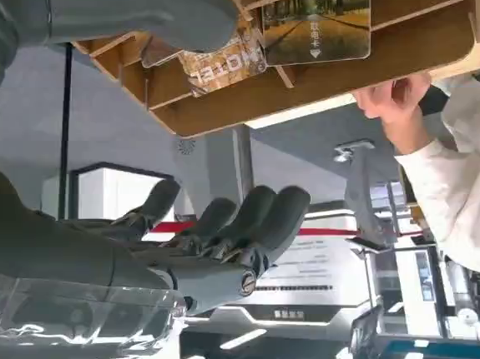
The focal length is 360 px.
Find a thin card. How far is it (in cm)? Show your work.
Position in the image: (316, 26)
Edge pixels: (263, 25), (370, 16)
Size in the image = √((370 - 263)² + (25 - 16)²) = 107 px
Actual size ≈ 5.7 cm
Distance = focal length · actual size / size in the image = 360 · 5.7 / 107 = 19.2 cm
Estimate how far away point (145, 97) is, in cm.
26.3
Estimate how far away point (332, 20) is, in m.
0.20
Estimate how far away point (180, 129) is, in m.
0.28
